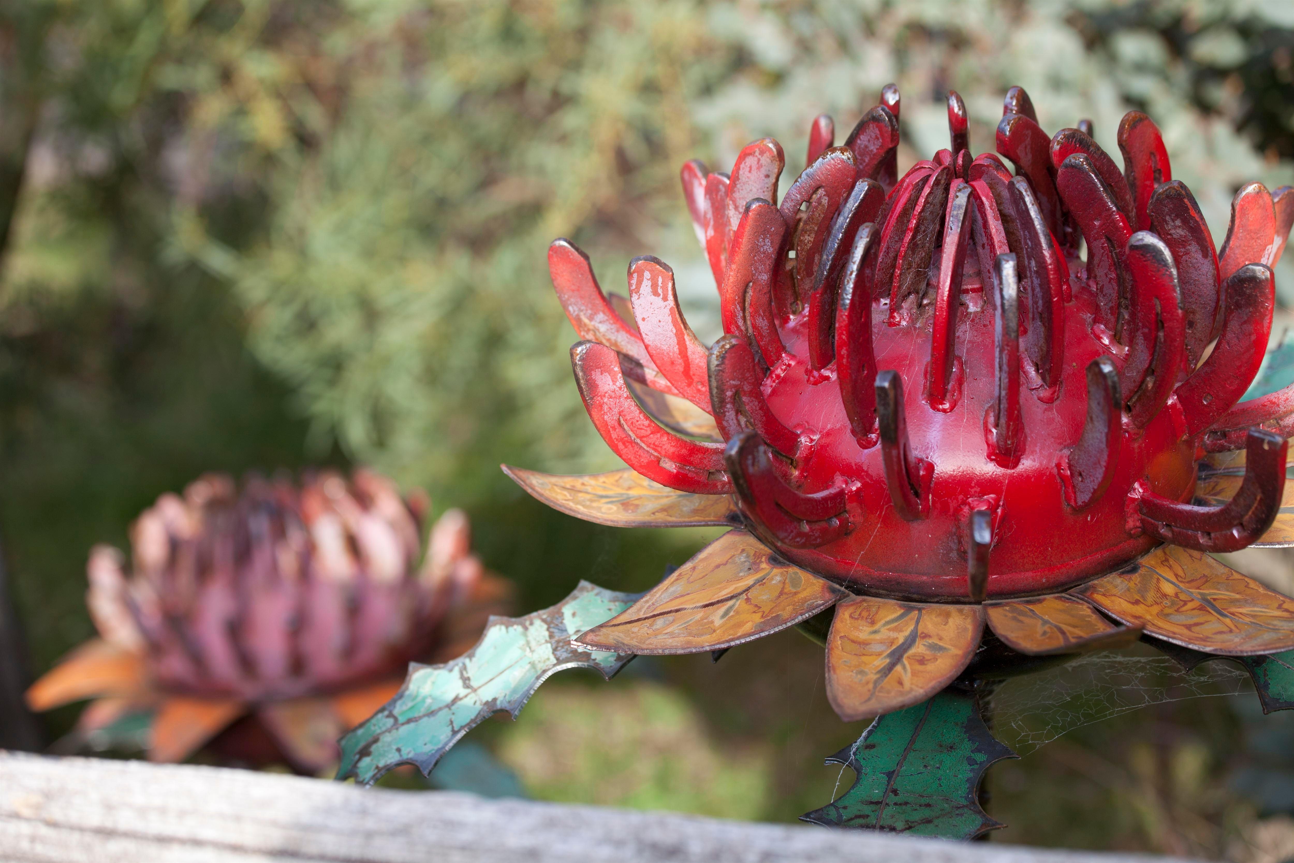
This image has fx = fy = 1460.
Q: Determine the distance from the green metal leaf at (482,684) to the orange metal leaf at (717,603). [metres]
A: 0.091 metres.
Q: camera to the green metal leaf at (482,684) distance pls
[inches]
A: 18.3 inches.
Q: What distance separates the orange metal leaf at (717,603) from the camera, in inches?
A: 16.6 inches.
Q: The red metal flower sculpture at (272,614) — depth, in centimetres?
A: 81.2 centimetres.
